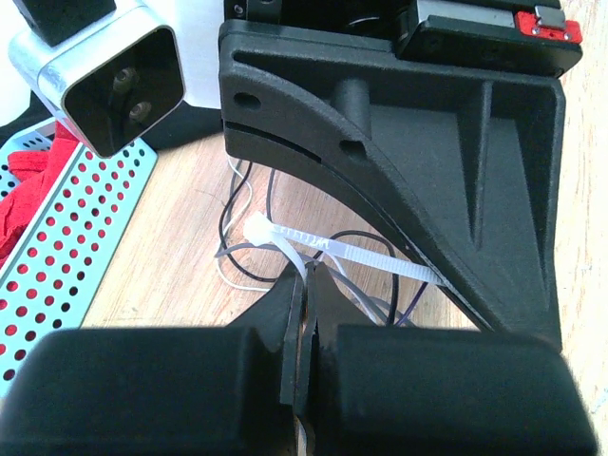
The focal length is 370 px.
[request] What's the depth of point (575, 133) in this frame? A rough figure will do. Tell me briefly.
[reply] Measured from the camera, point (575, 133) is 211 millimetres away.
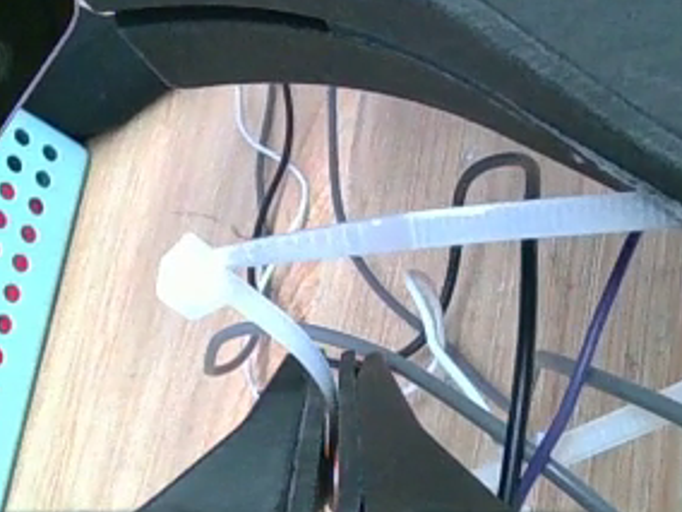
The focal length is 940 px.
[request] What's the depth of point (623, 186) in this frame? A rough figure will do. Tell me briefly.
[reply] Measured from the camera, point (623, 186) is 106 millimetres away.
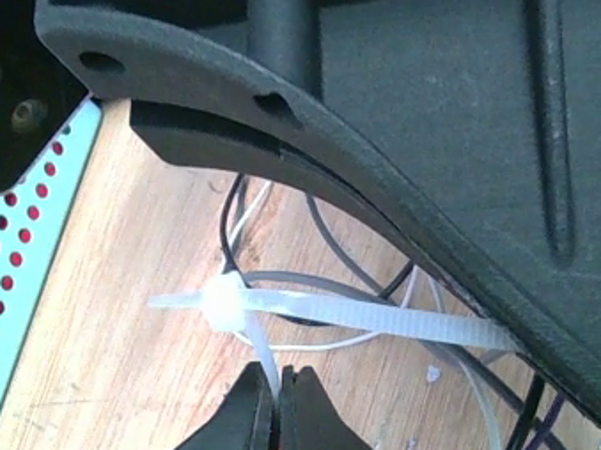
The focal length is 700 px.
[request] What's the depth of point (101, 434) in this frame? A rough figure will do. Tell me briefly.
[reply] Measured from the camera, point (101, 434) is 295 millimetres away.
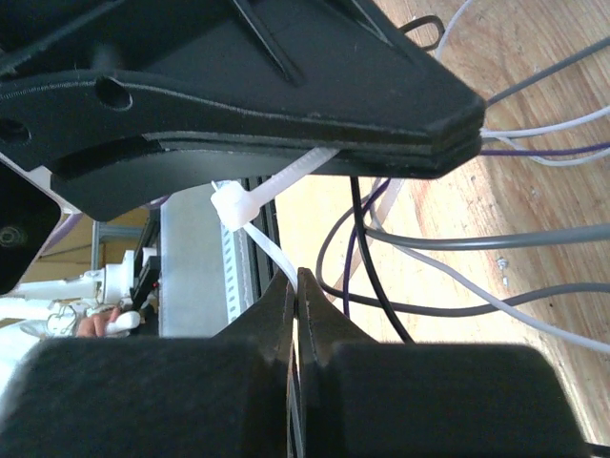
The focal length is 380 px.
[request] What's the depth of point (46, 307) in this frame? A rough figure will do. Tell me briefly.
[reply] Measured from the camera, point (46, 307) is 888 millimetres away.
